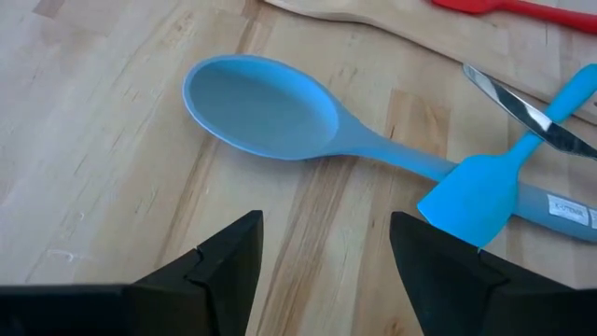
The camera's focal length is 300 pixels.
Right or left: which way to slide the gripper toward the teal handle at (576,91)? Right
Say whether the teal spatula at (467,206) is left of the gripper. Nope
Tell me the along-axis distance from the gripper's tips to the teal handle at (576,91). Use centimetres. About 11.8 cm
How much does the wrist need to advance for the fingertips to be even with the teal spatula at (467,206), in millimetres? About 43 mm
